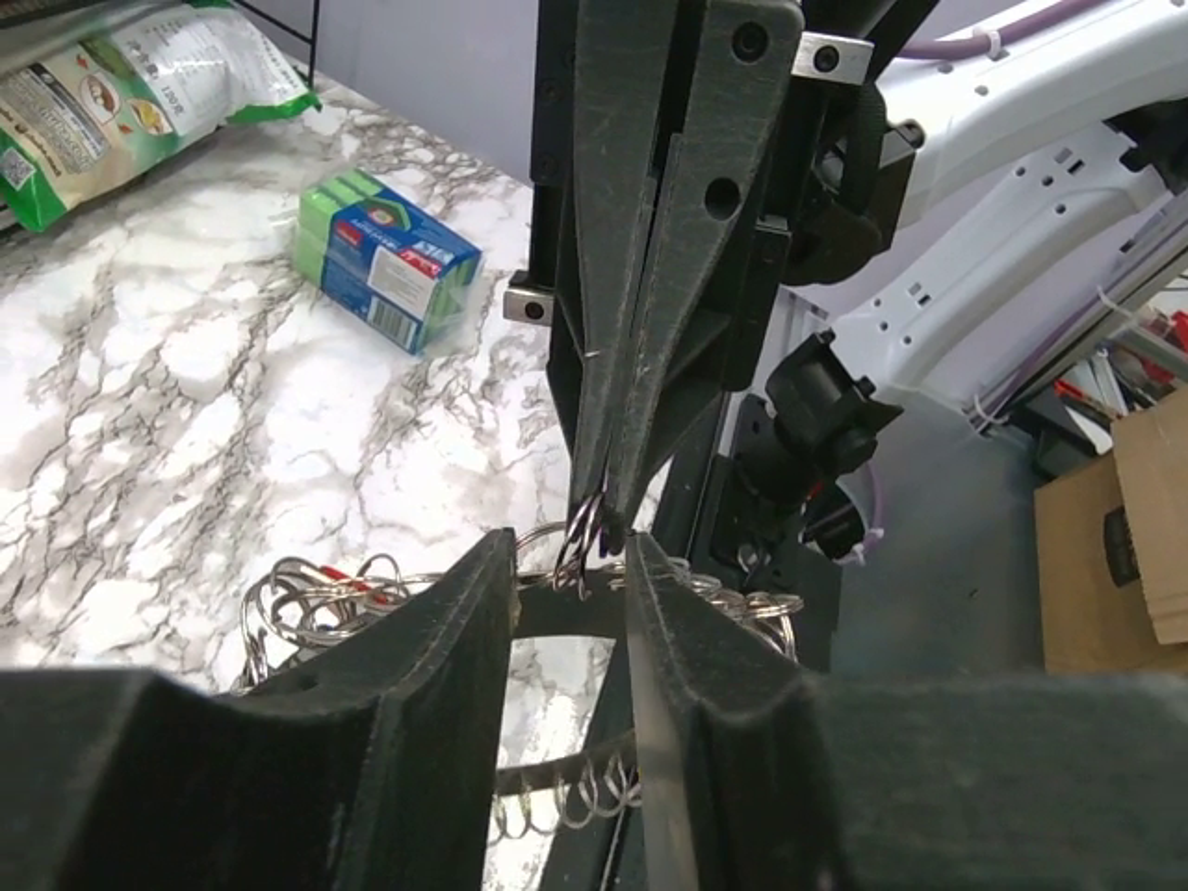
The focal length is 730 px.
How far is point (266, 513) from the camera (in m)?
0.434
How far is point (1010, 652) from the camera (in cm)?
61.6
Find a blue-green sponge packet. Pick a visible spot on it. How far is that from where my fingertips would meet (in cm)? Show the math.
Where the fingertips would meet: at (567, 546), depth ≈ 14.9 cm
Blue-green sponge packet: at (377, 255), depth ≈ 51.4 cm
Ahead = object depth - fingertip depth = 51.4 - 14.9 = 36.5 cm
Right of the fingertips ≈ -15.1 cm
Down from the fingertips ≈ -16.0 cm
Distance = √(ahead² + right² + down²) = √(36.5² + (-15.1)² + (-16.0)²) = 42.6 cm
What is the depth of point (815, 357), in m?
0.514
